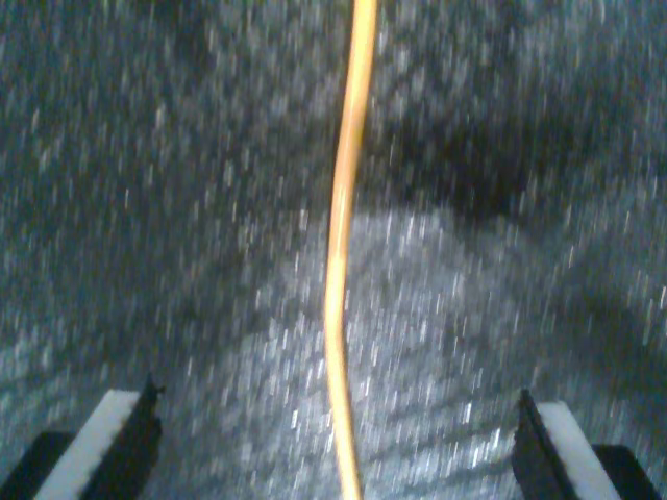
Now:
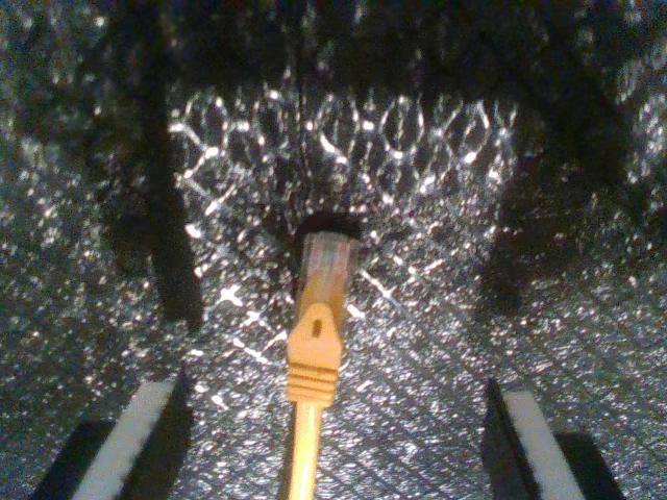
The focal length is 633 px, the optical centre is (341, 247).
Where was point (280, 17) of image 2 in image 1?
out of view
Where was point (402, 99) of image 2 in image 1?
out of view
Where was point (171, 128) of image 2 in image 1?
out of view
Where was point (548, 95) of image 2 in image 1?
out of view
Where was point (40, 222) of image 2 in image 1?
out of view
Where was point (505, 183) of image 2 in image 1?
out of view
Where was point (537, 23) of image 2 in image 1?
out of view
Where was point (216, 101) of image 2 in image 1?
out of view
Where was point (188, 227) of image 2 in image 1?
out of view
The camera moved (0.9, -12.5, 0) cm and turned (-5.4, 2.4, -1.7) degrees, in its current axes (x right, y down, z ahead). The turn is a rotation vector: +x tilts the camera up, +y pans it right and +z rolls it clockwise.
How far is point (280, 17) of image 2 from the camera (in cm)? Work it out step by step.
In image 1: out of view, so can't triangulate
Depth ≈ 10.8 cm
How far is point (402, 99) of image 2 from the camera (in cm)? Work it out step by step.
In image 1: out of view, so can't triangulate
Depth ≈ 11.8 cm
